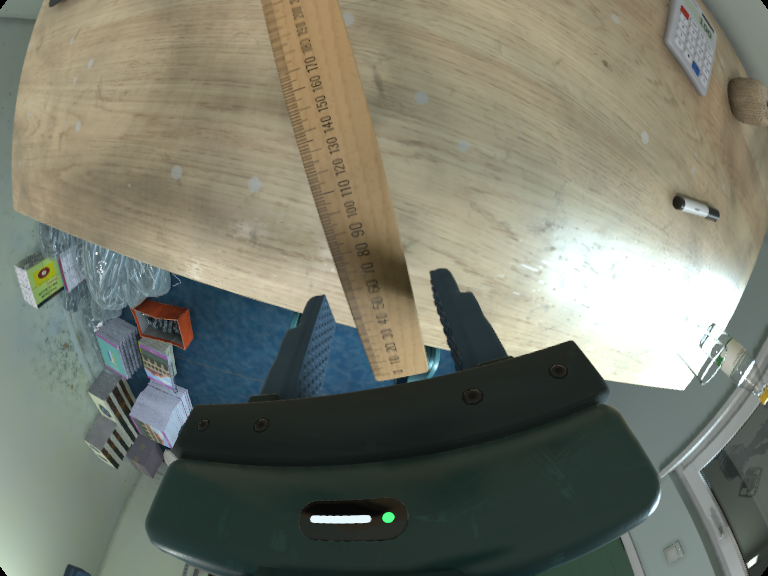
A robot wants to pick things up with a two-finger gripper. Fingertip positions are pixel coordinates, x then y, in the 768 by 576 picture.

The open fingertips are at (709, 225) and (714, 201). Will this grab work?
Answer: No

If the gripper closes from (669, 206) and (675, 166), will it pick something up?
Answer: No

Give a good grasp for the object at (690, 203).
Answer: [[693, 221], [698, 194]]

